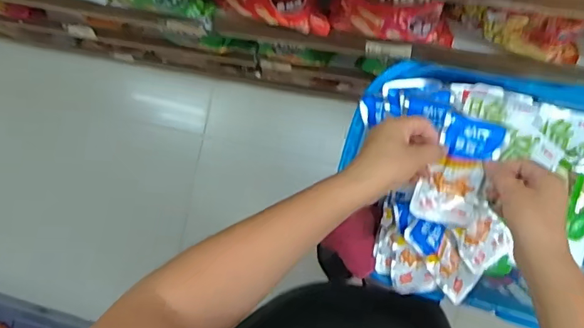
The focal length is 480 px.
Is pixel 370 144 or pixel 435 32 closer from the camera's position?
pixel 370 144

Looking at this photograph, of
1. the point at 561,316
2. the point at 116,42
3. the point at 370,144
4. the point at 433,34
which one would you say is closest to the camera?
the point at 561,316

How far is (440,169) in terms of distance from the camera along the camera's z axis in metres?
0.531

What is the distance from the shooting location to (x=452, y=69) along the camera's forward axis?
626mm

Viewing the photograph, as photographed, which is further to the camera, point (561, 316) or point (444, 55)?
point (444, 55)

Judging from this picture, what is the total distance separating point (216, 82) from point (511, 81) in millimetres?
789

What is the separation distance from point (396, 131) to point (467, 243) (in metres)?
0.231

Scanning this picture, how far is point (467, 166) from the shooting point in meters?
0.524

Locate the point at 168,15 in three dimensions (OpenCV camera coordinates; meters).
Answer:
(-0.164, -0.197, 0.636)

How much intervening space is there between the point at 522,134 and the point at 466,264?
7.17 inches

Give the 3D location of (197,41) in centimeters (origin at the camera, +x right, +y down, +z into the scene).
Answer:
(-15.5, -20.2, 79.0)

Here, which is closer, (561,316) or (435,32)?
(561,316)

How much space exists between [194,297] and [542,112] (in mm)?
536

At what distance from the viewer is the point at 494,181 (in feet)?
1.626

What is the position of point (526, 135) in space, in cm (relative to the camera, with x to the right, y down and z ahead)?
(29.2, -3.6, 59.8)

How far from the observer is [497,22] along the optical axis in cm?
50.4

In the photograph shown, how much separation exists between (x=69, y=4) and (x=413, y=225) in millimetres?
640

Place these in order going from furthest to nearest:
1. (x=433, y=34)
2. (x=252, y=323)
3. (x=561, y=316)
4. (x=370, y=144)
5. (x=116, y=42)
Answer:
1. (x=116, y=42)
2. (x=252, y=323)
3. (x=433, y=34)
4. (x=370, y=144)
5. (x=561, y=316)

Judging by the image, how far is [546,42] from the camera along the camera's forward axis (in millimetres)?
510

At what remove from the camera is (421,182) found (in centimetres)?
54.1

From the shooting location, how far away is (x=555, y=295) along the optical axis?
0.425 metres

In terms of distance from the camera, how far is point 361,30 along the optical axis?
0.563 m

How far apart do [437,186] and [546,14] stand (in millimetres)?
204
